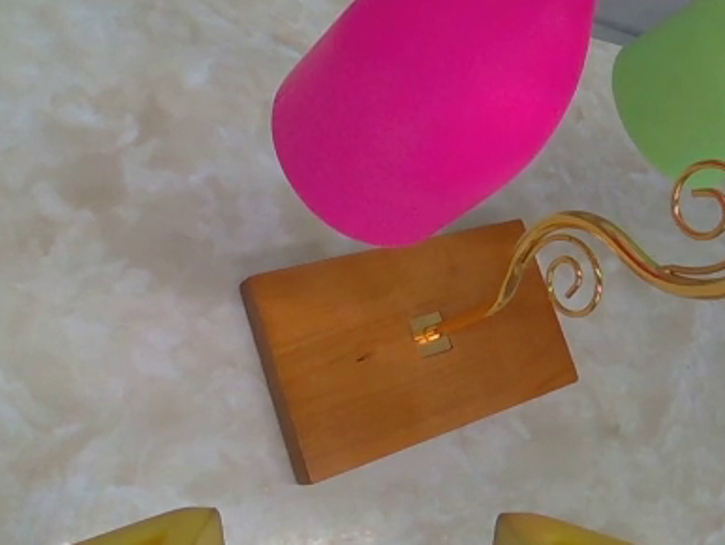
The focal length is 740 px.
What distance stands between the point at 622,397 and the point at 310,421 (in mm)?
263

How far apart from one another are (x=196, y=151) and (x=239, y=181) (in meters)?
0.031

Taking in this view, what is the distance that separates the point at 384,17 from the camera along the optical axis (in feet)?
0.710

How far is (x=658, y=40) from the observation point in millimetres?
341

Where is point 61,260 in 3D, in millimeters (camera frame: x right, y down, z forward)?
(-160, -6, 390)

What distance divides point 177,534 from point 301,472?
336 mm

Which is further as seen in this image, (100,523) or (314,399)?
(314,399)

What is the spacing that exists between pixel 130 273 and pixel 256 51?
17.6cm

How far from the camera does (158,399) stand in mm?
393

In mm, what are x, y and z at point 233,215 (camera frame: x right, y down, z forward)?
(-77, -34, 444)

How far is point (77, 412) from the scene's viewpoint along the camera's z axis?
373 millimetres

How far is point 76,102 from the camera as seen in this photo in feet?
1.375

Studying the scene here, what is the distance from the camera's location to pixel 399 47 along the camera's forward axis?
0.697 ft

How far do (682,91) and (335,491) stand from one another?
277 mm

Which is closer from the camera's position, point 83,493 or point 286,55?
point 83,493

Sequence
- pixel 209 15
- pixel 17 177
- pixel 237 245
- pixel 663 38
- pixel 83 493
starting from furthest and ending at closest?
pixel 209 15, pixel 237 245, pixel 17 177, pixel 83 493, pixel 663 38

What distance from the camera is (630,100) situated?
13.84 inches

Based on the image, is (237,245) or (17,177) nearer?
(17,177)

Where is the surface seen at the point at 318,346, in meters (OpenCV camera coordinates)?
(-0.025, 0.042, 0.423)

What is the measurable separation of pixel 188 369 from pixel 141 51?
0.195 meters

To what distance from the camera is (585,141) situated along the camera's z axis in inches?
24.08

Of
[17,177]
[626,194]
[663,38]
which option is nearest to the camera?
[663,38]

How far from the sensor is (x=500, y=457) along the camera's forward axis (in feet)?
1.589
